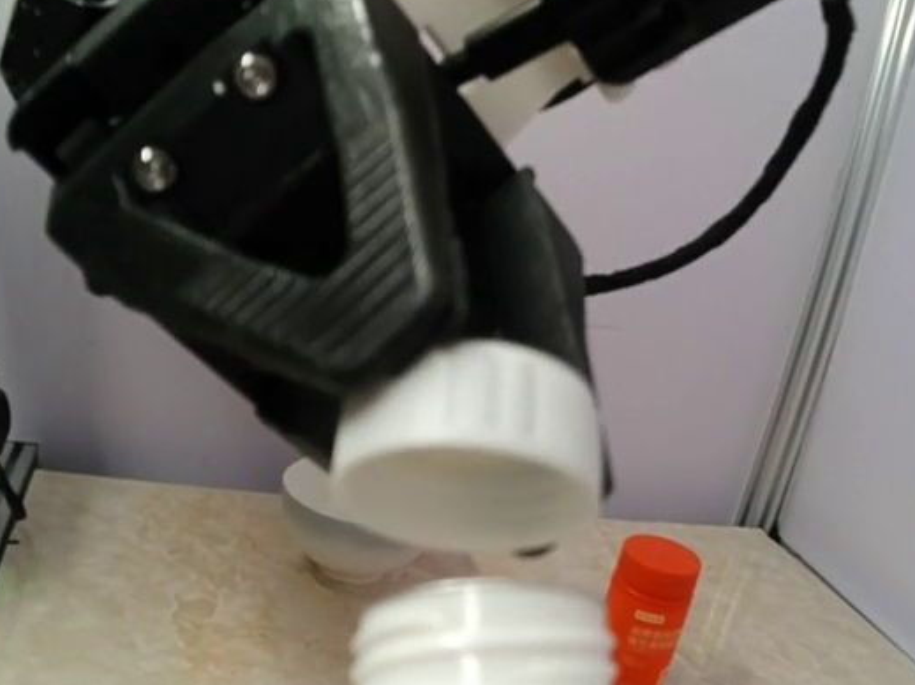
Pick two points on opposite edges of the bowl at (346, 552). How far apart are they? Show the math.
Actual span ≈ 9.5 cm
Opposite edges: (284, 491), (388, 575)
Apparent span = sqrt((388 - 284)^2 + (575 - 491)^2) = 134 px
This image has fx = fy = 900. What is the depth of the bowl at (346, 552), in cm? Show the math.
Depth = focal length * actual span / apparent span = 900 * 9.5 / 134 = 63.8 cm
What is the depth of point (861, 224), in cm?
87.6
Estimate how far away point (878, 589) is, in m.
0.796
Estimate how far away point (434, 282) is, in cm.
9.0
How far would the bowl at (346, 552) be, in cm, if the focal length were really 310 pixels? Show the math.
Depth = focal length * actual span / apparent span = 310 * 9.5 / 134 = 22.0 cm
